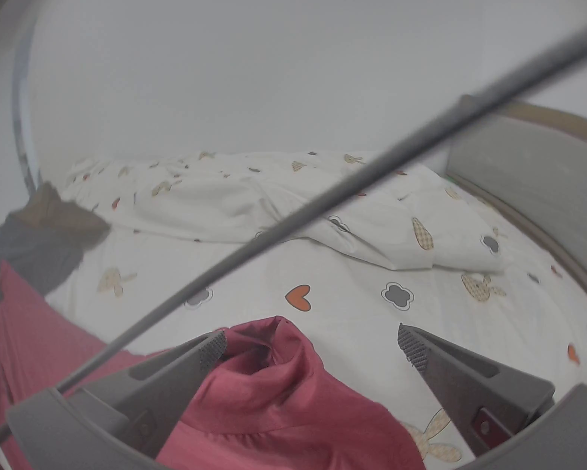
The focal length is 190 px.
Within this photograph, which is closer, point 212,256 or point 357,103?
point 212,256

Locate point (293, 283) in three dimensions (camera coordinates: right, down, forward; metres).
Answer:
(0.000, 0.068, 0.269)

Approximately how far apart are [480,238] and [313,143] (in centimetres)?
68.8

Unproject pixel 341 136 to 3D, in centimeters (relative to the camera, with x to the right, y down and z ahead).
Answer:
(19.6, -41.3, 74.3)

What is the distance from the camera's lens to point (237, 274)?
11.31 inches

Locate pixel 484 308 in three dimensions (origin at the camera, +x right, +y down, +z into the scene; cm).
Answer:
(27.7, 10.8, 19.3)

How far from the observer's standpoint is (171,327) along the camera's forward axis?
20.8 centimetres

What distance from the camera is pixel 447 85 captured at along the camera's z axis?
1.903 feet

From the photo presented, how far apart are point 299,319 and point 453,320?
20.3 cm

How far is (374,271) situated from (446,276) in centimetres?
12.6

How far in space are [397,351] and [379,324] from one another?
0.131ft

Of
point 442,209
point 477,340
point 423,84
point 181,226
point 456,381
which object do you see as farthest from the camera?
point 423,84

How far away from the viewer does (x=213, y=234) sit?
365 millimetres

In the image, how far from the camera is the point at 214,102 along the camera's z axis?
0.680m

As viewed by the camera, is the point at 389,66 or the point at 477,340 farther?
the point at 389,66

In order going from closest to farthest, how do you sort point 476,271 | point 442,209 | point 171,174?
point 476,271 < point 442,209 < point 171,174

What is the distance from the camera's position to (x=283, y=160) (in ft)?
2.019

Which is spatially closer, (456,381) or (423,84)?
(456,381)

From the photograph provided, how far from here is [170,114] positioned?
0.700 metres

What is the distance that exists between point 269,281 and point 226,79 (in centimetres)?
80.8

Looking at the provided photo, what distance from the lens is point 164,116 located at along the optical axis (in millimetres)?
704

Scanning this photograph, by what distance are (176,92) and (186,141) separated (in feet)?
0.731

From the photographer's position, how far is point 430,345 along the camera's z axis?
61 millimetres
